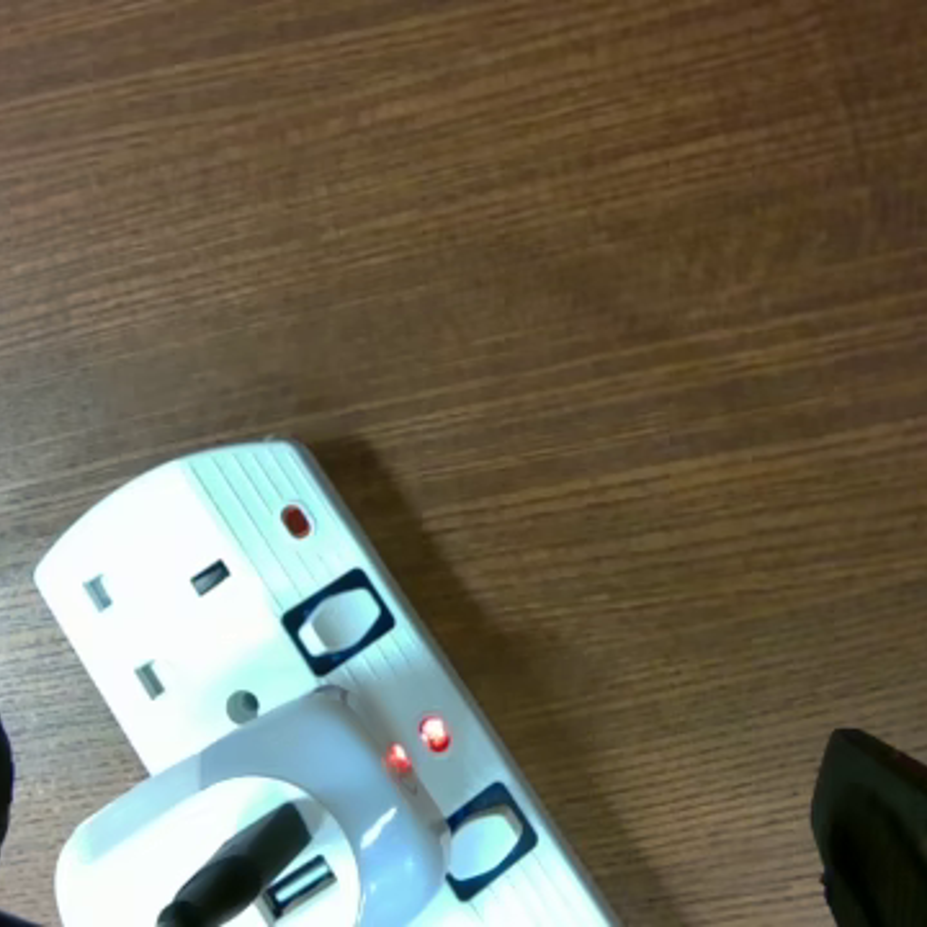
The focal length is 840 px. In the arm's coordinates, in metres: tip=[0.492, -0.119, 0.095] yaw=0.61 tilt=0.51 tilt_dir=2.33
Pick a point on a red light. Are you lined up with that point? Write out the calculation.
Red light: pixel (431, 730)
Where the gripper would land: (450, 652)
Error right in the picture ≈ -0.004 m
Error up in the picture ≈ -0.016 m
Picture right, in the arm's axes = (cos(yaw), sin(yaw)) = (cos(0.61), sin(0.61)) = (0.820, 0.573)
Picture up, in the arm's axes = (-sin(yaw), cos(yaw)) = (-0.573, 0.820)
Move = error right × picture right + error up × picture up = -0.004 × (0.820, 0.573) + (-0.016) × (-0.573, 0.820) = (0.006, -0.015) m
Goal = tip + move = (0.492, -0.119) + (0.006, -0.015) = (0.498, -0.134) m
Distance to move = √(0.006² + (-0.015)²) = 0.016 m
Lined up (within 0.02 m)? 0.016 < 0.02, so yes
